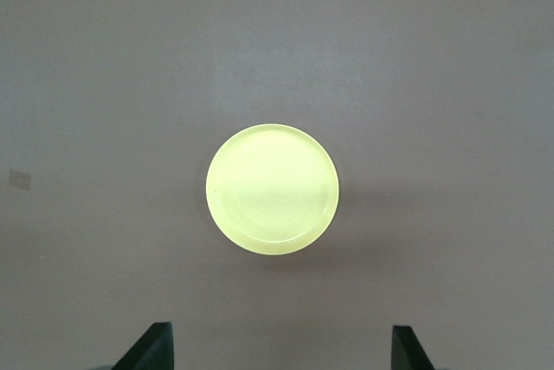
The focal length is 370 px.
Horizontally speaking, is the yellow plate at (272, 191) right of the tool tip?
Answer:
Nope
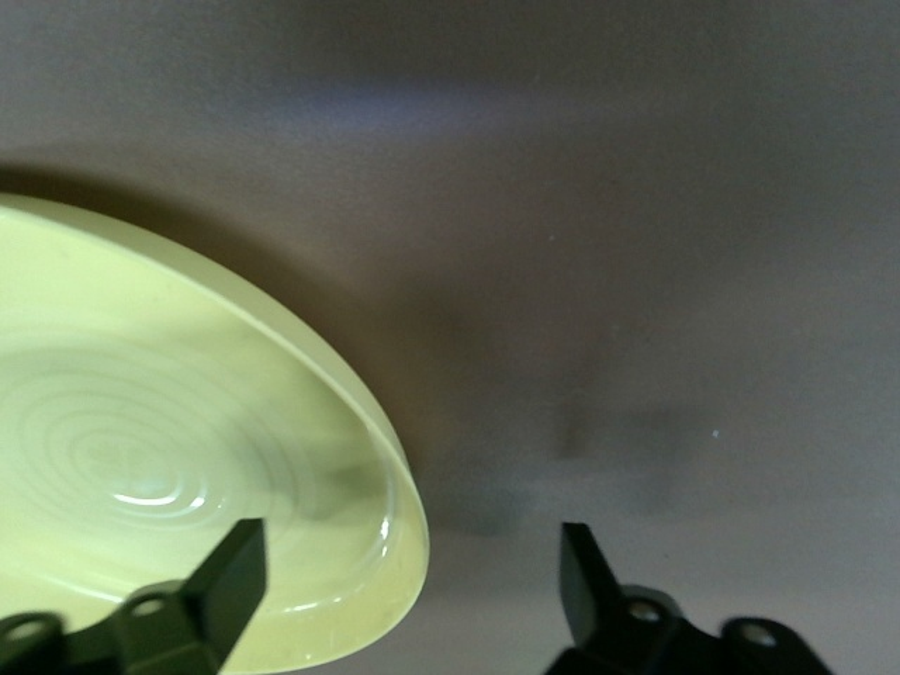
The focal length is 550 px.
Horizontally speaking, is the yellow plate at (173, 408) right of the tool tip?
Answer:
Nope
